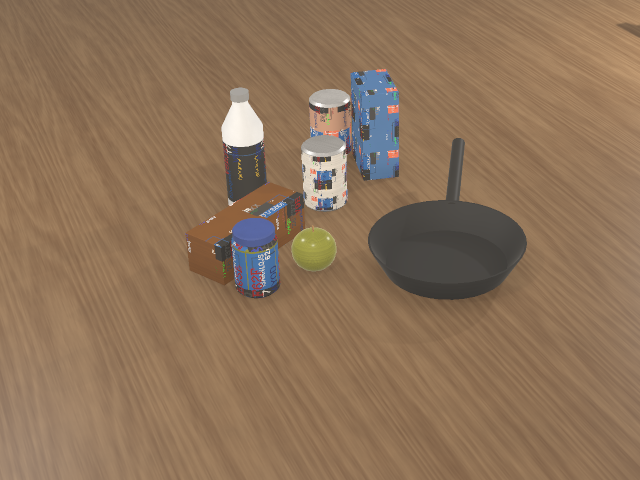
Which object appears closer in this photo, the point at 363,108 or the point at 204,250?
the point at 204,250

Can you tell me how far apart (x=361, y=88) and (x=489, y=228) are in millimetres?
335

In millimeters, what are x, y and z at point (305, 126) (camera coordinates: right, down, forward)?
(-28, -218, 2154)

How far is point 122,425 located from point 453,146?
2.571ft

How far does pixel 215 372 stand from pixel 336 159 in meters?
0.468

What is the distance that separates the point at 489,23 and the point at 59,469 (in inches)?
63.07

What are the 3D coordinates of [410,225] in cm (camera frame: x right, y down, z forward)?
(14.5, -2.3, 179.1)

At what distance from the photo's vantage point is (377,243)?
173.1 cm

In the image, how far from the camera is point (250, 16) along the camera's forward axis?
2.674 m

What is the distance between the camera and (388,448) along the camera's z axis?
4.521 ft

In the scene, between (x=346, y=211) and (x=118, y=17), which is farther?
(x=118, y=17)

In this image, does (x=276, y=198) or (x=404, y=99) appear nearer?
(x=276, y=198)

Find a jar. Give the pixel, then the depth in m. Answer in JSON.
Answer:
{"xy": [255, 258], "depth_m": 1.621}

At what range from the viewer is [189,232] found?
66.91 inches

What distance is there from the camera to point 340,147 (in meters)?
1.832

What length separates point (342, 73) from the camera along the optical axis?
236.4 cm

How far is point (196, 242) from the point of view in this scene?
5.554 ft

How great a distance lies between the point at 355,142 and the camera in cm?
199.7
